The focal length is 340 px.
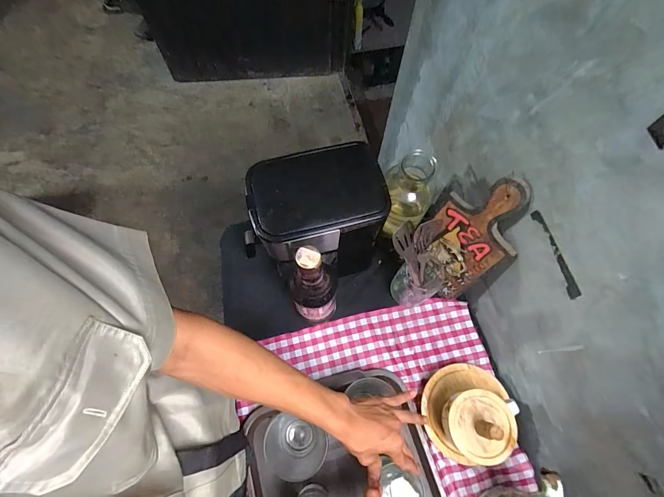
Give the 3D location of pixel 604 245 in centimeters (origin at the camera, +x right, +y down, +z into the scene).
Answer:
(30.1, -0.3, 37.1)

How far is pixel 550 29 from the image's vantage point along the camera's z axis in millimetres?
385

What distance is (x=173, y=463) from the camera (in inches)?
14.18

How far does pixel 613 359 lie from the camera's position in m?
0.393

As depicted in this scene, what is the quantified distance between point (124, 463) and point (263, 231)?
11.05 inches

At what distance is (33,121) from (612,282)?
1978 millimetres

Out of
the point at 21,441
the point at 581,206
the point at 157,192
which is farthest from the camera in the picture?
the point at 157,192

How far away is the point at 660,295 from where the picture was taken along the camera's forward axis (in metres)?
0.326

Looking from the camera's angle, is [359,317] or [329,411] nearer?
[329,411]

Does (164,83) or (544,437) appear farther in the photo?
(164,83)

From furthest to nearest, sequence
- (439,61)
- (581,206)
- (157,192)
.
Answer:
(157,192) > (439,61) > (581,206)

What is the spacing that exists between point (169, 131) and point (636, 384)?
5.507 feet

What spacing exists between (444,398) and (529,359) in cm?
15.4

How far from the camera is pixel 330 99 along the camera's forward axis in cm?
162.1

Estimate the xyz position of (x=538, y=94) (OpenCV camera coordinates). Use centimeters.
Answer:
(25.7, -19.2, 41.8)

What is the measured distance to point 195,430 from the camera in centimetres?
40.7

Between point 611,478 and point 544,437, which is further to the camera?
point 544,437

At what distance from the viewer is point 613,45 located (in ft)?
1.052

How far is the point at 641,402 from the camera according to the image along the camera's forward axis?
0.369 metres

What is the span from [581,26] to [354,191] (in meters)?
0.305

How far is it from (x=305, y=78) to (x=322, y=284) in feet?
4.687

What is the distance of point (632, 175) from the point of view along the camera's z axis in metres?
0.327

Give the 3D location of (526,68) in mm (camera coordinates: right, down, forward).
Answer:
(247, -229, 427)
